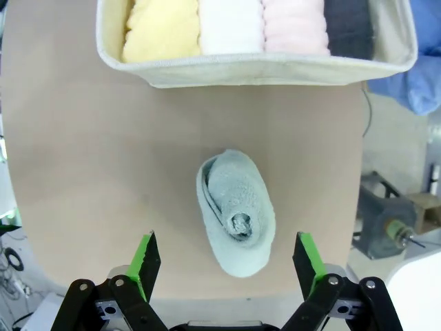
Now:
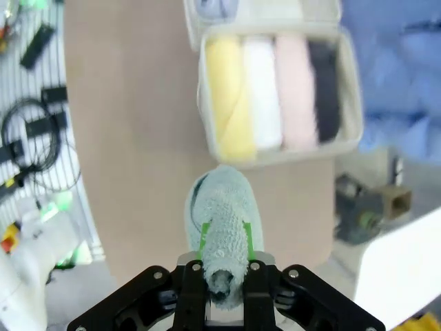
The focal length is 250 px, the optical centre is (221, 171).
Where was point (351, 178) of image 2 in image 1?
[380, 177]
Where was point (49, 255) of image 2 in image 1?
out of view
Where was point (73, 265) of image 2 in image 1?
[15, 227]
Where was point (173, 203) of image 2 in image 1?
[94, 155]
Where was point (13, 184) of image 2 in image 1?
out of view
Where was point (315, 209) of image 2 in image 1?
[326, 200]
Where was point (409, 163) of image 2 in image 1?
out of view
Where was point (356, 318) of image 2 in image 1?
on the gripper
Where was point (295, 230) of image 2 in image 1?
[286, 230]
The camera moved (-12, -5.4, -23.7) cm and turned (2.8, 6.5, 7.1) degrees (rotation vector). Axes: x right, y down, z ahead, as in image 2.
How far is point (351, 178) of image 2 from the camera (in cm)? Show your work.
Match in image 1: (380, 177)
Lens distortion: too large to triangulate
Depth by eye: about 154.8 cm
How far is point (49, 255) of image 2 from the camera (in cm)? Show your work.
Match in image 1: out of view, so can't triangulate
Depth by eye: about 49.7 cm
